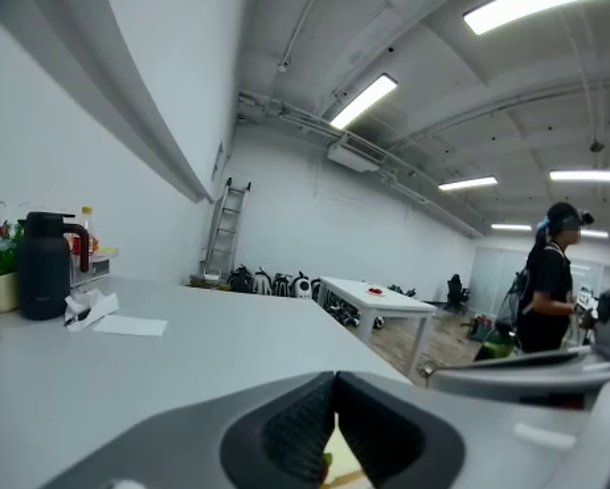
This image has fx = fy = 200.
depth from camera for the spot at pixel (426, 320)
about 1076mm
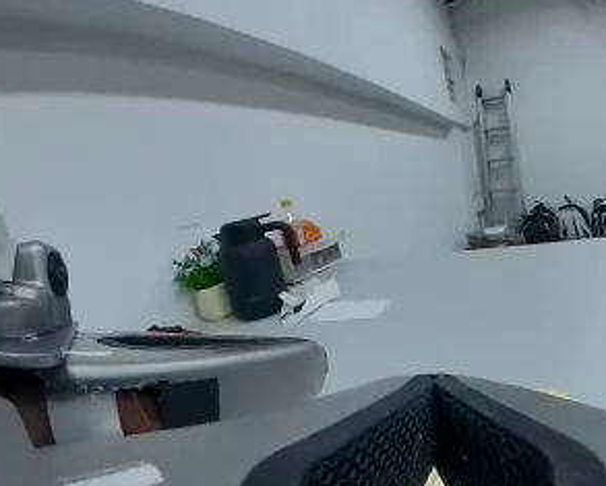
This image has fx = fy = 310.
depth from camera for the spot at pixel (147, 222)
about 762mm
